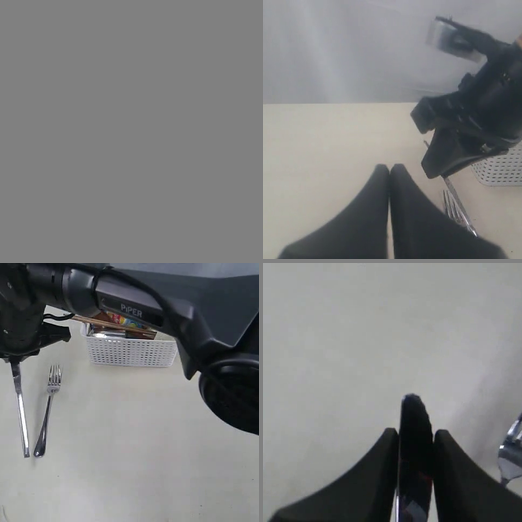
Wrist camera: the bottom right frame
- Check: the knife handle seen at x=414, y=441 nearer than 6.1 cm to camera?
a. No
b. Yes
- a.
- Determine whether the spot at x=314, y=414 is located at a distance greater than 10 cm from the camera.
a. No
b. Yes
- b.
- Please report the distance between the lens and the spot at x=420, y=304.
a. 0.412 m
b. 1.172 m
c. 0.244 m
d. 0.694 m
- c.
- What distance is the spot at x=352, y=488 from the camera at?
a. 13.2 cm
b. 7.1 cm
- b.
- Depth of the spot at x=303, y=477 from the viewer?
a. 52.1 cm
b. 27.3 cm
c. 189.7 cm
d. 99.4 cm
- b.
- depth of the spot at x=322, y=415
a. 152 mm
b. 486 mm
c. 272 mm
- c.
